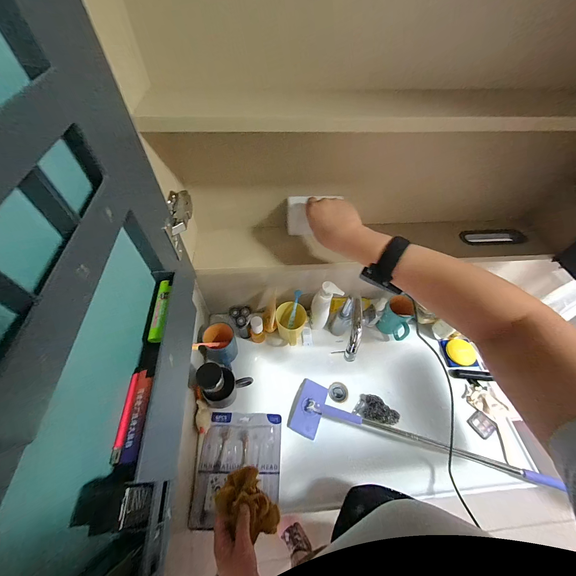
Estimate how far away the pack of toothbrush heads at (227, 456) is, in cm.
58.5
